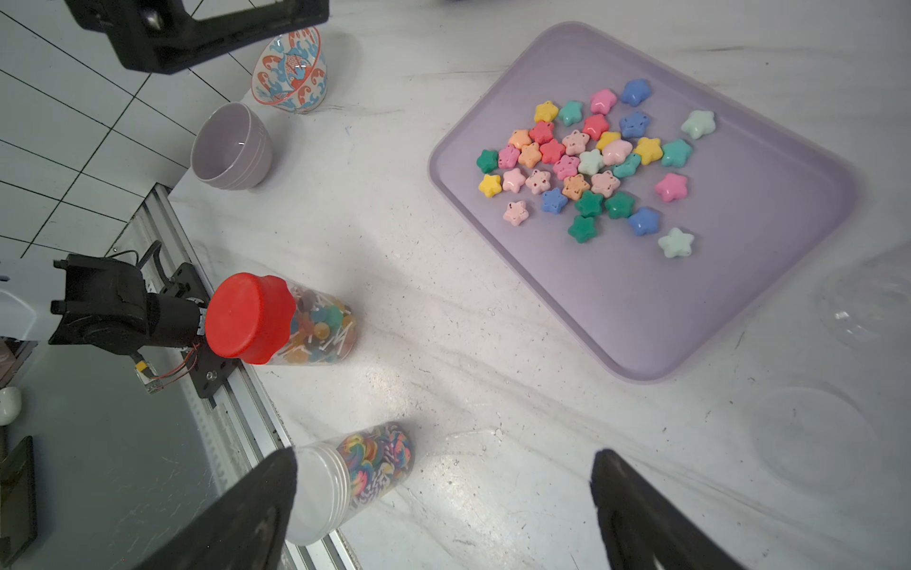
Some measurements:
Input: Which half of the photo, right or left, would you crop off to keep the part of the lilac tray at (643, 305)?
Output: Left.
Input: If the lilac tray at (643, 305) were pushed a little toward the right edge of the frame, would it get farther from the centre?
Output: Yes.
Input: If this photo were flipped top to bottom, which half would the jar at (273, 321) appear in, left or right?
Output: Left.
